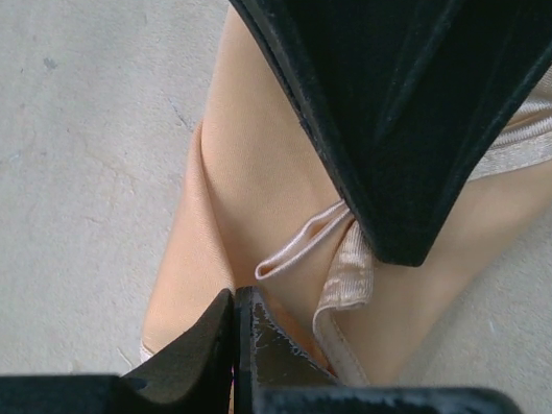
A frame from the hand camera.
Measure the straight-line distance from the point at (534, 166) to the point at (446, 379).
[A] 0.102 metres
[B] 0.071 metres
B
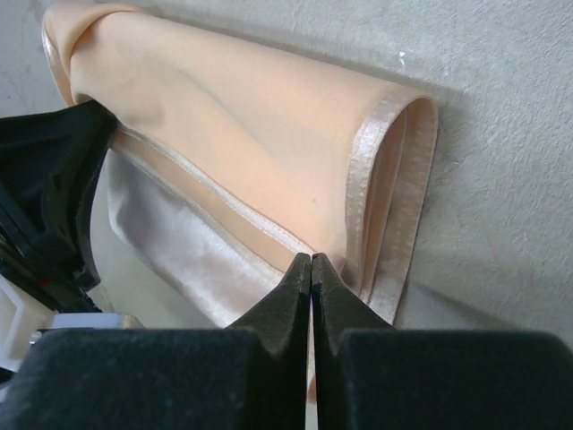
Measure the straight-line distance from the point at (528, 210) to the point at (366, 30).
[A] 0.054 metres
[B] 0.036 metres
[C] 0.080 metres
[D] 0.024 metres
C
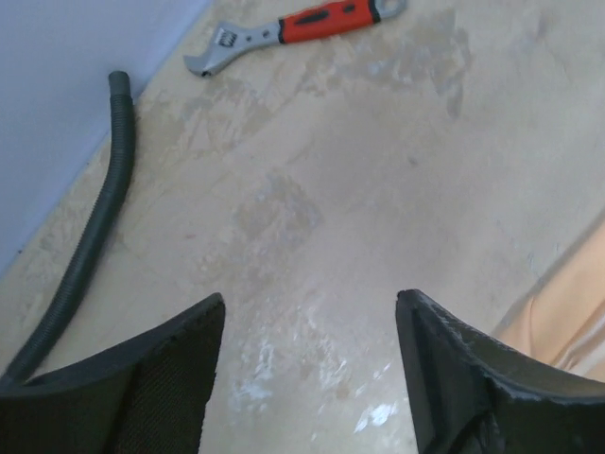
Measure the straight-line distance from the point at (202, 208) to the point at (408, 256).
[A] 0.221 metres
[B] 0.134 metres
A
